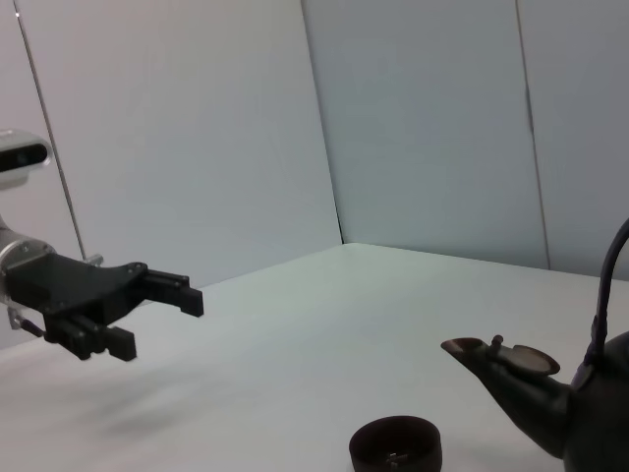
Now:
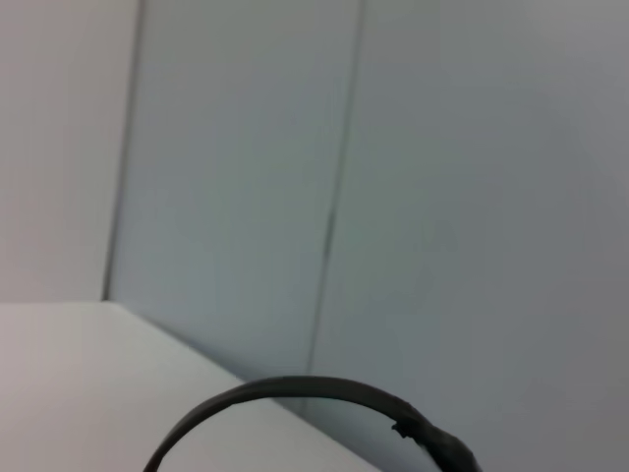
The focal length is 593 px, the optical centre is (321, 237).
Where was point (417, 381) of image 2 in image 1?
out of view
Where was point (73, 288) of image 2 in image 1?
[319, 239]
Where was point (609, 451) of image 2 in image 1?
out of view
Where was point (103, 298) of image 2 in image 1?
[343, 242]
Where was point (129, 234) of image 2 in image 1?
[346, 182]
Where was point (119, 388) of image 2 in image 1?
[397, 287]
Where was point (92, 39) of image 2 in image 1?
[270, 35]
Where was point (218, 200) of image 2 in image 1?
[415, 123]
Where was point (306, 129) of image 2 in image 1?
[476, 29]
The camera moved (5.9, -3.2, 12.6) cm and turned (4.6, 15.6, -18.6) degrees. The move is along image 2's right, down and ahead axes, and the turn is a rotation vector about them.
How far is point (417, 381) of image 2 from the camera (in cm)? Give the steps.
Match in image 1: out of view, so can't triangulate
Depth ≈ 51.2 cm
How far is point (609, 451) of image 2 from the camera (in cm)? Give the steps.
Match in image 1: out of view, so can't triangulate
Depth ≈ 40.3 cm
